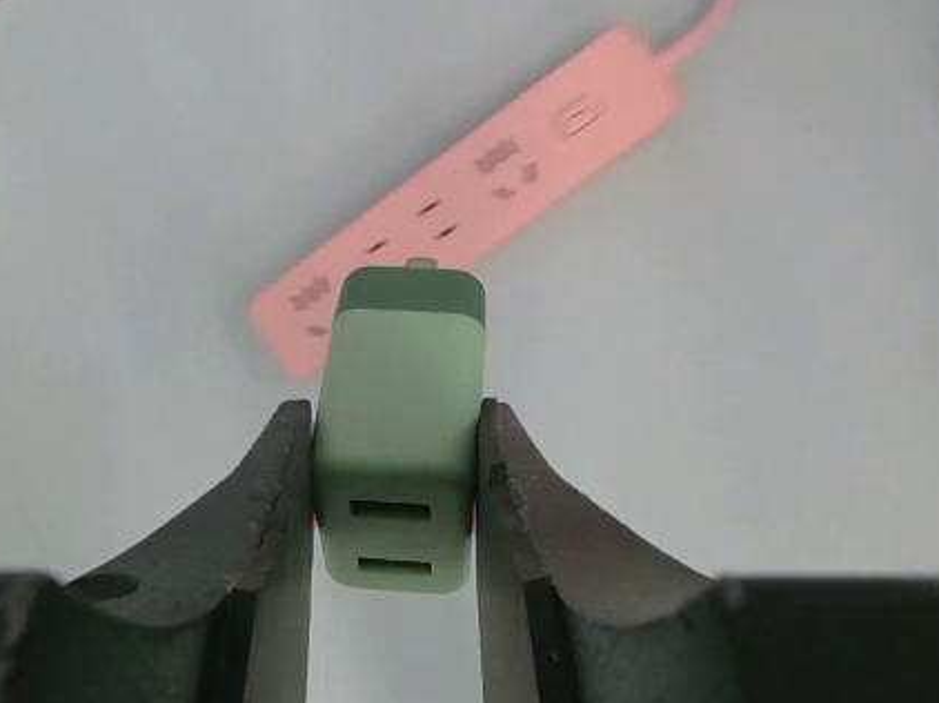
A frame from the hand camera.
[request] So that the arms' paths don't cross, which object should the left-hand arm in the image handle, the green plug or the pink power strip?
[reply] the green plug
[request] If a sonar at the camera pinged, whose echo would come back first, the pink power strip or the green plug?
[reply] the green plug
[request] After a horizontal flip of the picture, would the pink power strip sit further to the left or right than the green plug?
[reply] left
